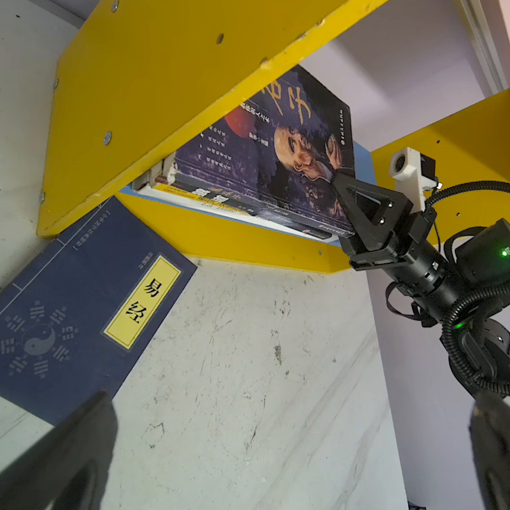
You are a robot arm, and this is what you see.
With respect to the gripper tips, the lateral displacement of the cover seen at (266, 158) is 24 millimetres left.
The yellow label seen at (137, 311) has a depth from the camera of 375 millimetres.
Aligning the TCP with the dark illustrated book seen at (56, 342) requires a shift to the left.
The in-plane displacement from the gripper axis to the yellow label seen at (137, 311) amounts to 166 millimetres left and 168 millimetres down.
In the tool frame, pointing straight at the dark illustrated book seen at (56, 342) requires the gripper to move down.
